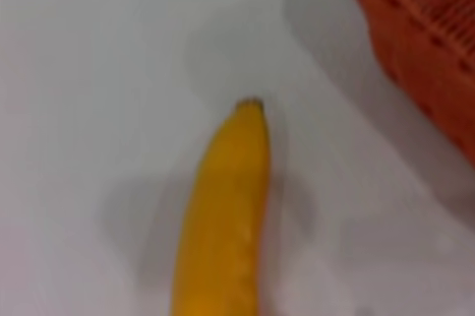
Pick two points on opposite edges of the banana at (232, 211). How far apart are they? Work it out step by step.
Real size ≈ 3.7 cm
Edge pixels: (186, 208), (265, 214)
Apparent size = √((265 - 186)² + (214 - 208)²) = 79 px
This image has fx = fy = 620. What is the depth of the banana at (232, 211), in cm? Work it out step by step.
Distance from the camera = focal length · real size / apparent size = 620 · 3.7 / 79 = 29.0 cm
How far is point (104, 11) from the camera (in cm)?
37.9
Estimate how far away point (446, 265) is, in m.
0.296
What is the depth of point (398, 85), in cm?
33.9
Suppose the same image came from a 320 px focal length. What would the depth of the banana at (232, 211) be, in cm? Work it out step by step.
Distance from the camera = focal length · real size / apparent size = 320 · 3.7 / 79 = 15.0 cm
